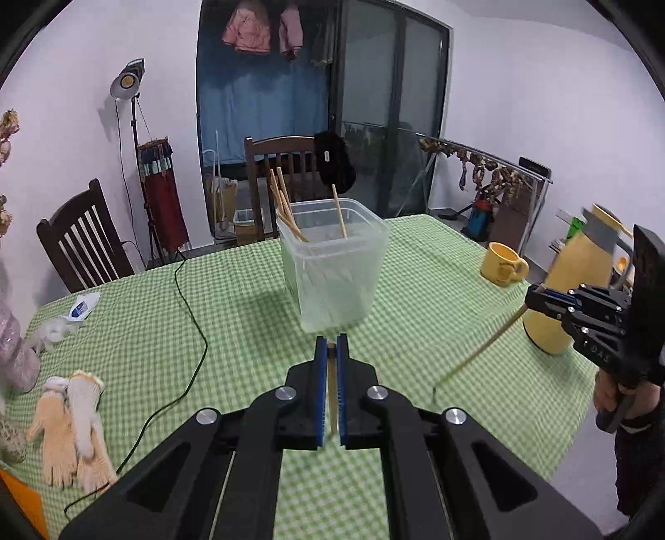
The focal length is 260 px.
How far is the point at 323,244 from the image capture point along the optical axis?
32.3 centimetres

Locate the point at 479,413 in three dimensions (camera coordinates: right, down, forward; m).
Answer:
(0.230, 0.203, 0.299)

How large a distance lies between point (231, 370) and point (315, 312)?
161 millimetres

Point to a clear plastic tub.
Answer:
[334, 265]

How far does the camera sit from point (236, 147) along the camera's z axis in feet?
8.510

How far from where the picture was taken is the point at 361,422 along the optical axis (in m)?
0.068

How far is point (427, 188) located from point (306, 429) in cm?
296.2

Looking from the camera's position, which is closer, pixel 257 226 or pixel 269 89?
pixel 257 226

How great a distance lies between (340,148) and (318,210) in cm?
76.6

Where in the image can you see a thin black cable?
[206,342]

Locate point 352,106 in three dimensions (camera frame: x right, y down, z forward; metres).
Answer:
(0.207, -1.484, 1.809)

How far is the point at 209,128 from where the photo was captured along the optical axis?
7.607 ft

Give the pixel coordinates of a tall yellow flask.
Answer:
(580,278)

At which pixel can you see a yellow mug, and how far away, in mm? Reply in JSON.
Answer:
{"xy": [502, 264], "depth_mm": 521}

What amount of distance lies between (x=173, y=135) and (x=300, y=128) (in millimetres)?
1860

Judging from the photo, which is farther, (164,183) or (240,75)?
(240,75)

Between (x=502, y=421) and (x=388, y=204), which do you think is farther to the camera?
(x=388, y=204)

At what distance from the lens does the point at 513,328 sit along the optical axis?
0.435 metres

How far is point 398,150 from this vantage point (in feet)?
7.318

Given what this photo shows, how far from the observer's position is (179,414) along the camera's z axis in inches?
10.99

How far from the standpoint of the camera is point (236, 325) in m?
0.426
